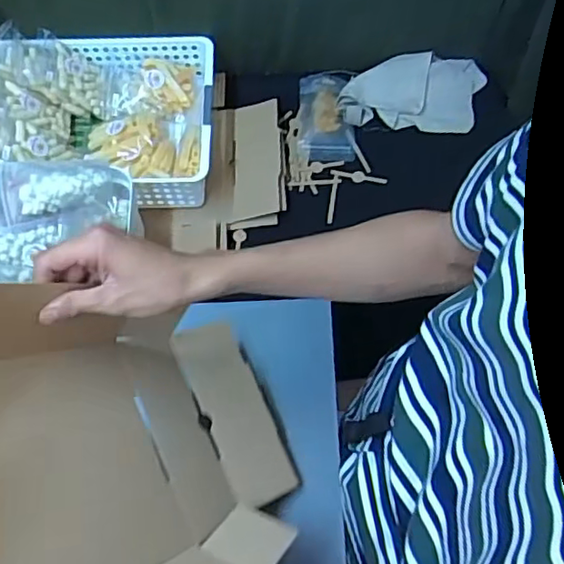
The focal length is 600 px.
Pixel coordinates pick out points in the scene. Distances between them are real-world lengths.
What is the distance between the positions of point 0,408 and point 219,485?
0.236 meters

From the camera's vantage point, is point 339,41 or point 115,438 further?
point 339,41

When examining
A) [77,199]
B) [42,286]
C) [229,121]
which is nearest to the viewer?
[42,286]

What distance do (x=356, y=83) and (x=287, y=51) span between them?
0.443ft

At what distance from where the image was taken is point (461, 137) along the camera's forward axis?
3.043ft

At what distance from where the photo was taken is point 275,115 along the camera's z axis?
932 millimetres

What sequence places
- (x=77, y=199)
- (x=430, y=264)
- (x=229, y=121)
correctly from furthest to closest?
1. (x=229, y=121)
2. (x=77, y=199)
3. (x=430, y=264)

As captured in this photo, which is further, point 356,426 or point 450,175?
point 450,175

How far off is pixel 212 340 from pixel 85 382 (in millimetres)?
174

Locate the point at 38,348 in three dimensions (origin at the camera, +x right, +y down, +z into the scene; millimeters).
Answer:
(-207, 57, 509)

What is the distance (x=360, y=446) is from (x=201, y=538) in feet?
0.572

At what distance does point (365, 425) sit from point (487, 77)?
627 mm

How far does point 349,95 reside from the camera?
916mm

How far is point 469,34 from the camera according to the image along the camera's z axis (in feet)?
3.108

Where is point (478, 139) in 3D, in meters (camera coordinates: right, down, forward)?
(0.301, -0.219, 0.922)

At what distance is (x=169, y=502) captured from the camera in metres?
0.542

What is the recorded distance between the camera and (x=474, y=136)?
92.5cm

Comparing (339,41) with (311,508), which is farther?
(339,41)

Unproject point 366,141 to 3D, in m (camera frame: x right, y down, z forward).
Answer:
(0.130, -0.217, 0.928)

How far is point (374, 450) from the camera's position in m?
0.579

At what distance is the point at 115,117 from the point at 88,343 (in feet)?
1.565

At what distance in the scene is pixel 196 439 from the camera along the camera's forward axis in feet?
2.011

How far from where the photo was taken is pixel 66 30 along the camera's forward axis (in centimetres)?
91.4
